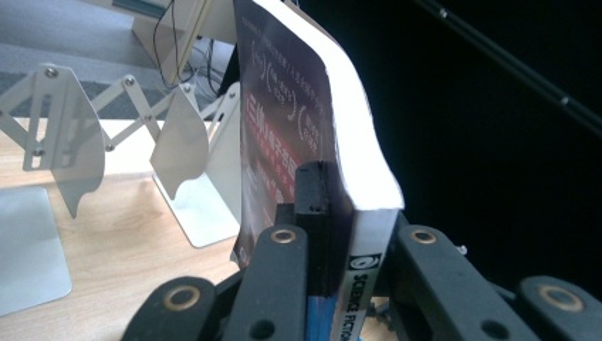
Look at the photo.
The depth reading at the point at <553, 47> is 946mm.
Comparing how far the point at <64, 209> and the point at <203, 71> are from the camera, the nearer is the point at <64, 209>.
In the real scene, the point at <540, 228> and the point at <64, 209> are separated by 1296mm, point to point.
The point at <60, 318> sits 275mm from the camera.
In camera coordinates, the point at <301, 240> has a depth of 69mm.
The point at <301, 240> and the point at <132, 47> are 2147mm apart.
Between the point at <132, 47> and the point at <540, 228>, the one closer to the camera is the point at <540, 228>.
